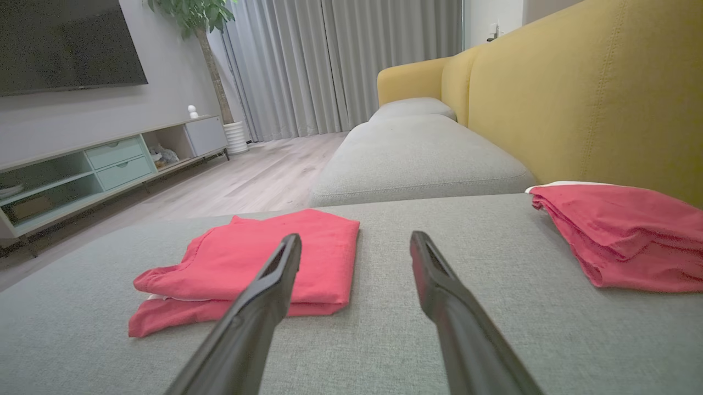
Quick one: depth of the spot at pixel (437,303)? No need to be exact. The distance between the lens and the spot at pixel (437,303) is 0.08m.
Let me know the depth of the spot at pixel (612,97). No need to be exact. From where the picture was taken, the spot at pixel (612,97) is about 0.44m away.
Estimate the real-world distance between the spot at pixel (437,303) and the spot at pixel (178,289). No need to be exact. distance from the spot at pixel (437,303) to the spot at pixel (178,289) is roughly 0.26m
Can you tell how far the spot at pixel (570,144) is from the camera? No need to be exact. Along the camera's viewing axis, the spot at pixel (570,144) is 0.52m out.
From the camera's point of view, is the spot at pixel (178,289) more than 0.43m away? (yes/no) no
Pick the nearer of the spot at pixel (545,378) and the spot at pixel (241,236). Out of the spot at pixel (545,378) and the spot at pixel (241,236), closest to the camera is the spot at pixel (545,378).
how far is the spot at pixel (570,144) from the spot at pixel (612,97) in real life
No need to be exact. The distance from the spot at pixel (612,97) to the spot at pixel (570,144) is 0.10m.
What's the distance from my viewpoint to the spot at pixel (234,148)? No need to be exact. Along the camera's viewing axis, the spot at pixel (234,148) is 3.27m out.
